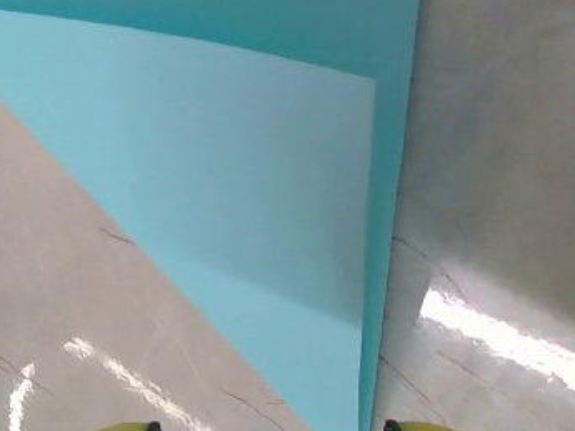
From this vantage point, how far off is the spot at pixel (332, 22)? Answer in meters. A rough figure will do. 0.12 m
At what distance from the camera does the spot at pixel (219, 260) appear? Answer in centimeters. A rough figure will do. 15 cm
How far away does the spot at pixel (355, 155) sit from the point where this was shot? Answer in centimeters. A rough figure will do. 13 cm
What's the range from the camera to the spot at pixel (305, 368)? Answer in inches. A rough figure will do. 6 in
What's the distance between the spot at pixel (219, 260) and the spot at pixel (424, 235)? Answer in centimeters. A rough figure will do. 5 cm
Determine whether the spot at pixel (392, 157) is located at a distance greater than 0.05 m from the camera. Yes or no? yes
